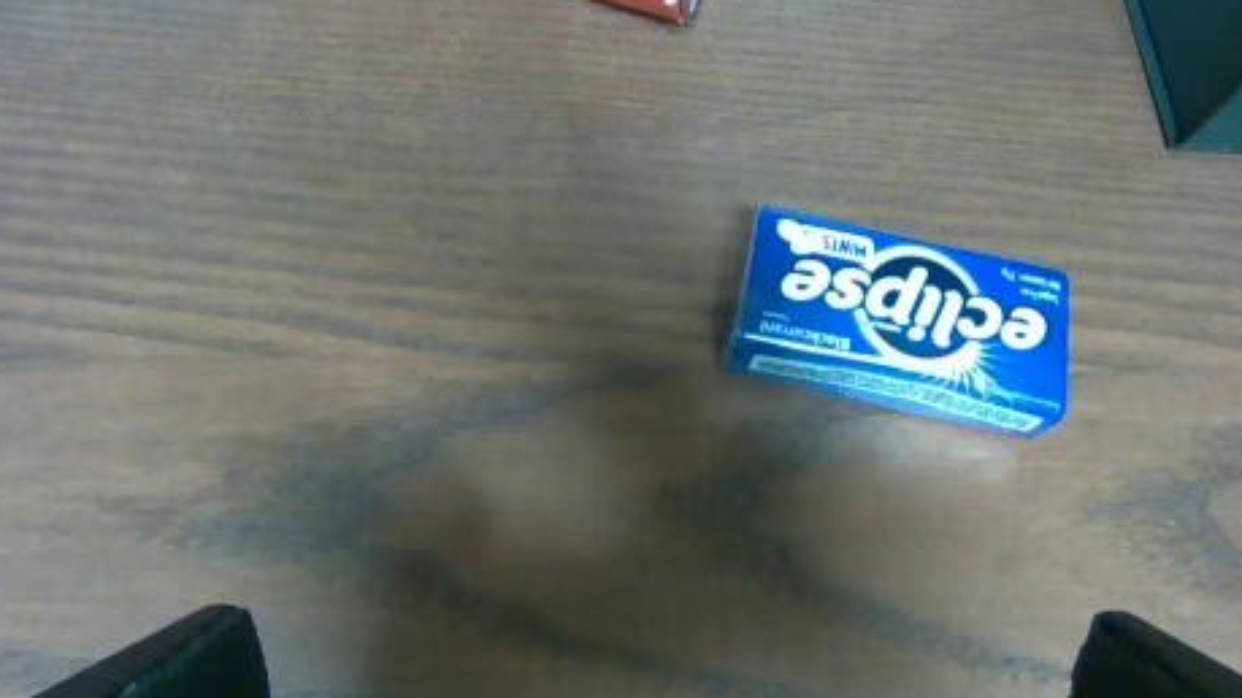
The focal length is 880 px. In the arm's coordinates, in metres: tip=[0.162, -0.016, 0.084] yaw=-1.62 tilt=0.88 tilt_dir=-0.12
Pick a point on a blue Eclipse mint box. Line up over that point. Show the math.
Blue Eclipse mint box: pixel (899, 323)
Going straight down, the gripper lands at: (618, 696)
Error right in the picture ≈ 0.060 m
Error up in the picture ≈ 0.078 m
Picture right, in the arm's axes = (cos(yaw), sin(yaw)) = (cos(-1.62), sin(-1.62)) = (-0.049, -0.999)
Picture up, in the arm's axes = (-sin(yaw), cos(yaw)) = (0.999, -0.049)
Move = error right × picture right + error up × picture up = 0.060 × (-0.049, -0.999) + 0.078 × (0.999, -0.049) = (0.075, -0.064) m
New position = tip + move = (0.162, -0.016) + (0.075, -0.064) = (0.237, -0.080) m
Length of the move = √(0.075² + (-0.064)²) = 0.099 m
Lined up before moving (within 0.02 m)? 0.099 ≥ 0.02, so no
